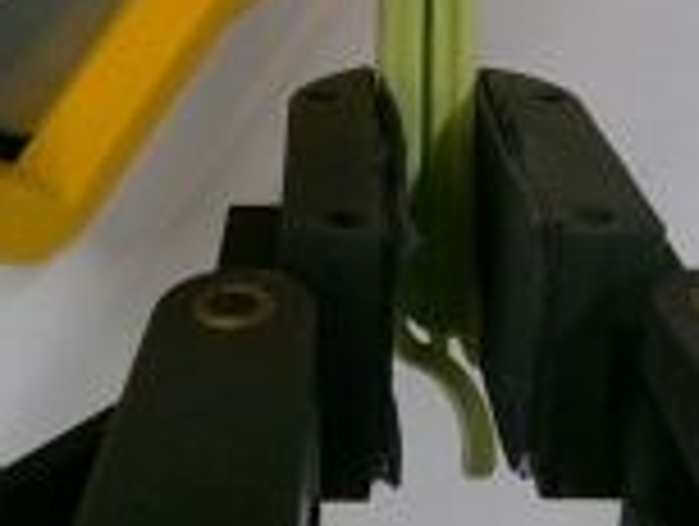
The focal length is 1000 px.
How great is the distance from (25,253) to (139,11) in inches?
2.18

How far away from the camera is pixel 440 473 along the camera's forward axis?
0.707ft

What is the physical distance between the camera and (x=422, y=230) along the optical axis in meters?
0.095

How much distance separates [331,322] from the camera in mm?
80

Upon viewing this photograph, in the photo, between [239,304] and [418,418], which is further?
[418,418]

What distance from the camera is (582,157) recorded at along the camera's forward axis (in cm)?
8.7

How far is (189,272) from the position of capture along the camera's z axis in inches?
8.89

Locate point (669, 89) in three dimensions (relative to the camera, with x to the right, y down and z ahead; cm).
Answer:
(7.1, -3.9, 21.6)

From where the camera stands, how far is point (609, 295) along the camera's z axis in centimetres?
7.8

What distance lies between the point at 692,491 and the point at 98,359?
0.174 meters

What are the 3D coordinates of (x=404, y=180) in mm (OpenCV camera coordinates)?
(5, -8, 93)

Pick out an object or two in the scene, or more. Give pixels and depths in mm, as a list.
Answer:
- clip [436, 66]: 92 mm

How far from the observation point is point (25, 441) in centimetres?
22.6

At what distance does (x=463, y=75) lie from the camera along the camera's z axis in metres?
0.093

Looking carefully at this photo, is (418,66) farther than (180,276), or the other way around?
(180,276)

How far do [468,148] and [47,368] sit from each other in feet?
0.518

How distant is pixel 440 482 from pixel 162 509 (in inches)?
6.44

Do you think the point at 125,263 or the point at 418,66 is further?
the point at 125,263
